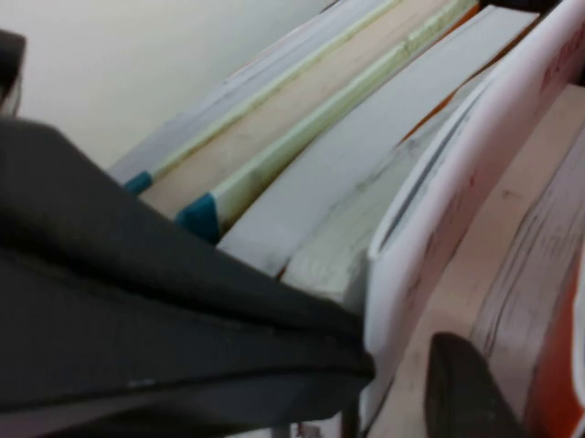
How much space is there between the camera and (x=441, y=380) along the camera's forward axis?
9.9 cm

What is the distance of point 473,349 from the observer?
0.11 metres

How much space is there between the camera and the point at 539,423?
117mm

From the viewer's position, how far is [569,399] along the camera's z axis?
0.11 metres

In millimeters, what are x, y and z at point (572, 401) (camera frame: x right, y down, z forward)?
(54, 33, 104)

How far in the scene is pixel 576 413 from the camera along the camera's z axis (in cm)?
10.3

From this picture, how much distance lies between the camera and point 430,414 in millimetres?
111

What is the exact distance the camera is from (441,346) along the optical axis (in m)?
0.11

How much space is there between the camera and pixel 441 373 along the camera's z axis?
0.328ft

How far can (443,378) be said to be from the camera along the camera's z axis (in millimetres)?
97

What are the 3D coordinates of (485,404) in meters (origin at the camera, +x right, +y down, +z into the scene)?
(0.031, 0.028, 0.087)
